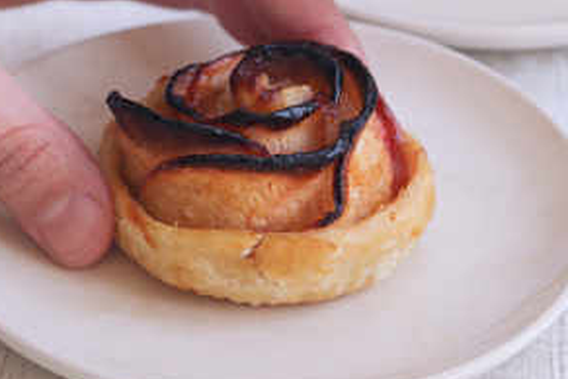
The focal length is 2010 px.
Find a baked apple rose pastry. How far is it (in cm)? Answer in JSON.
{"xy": [268, 178], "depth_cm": 44.2}
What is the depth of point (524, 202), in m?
0.473
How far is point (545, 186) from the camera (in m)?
0.477
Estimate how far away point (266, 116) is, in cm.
44.6
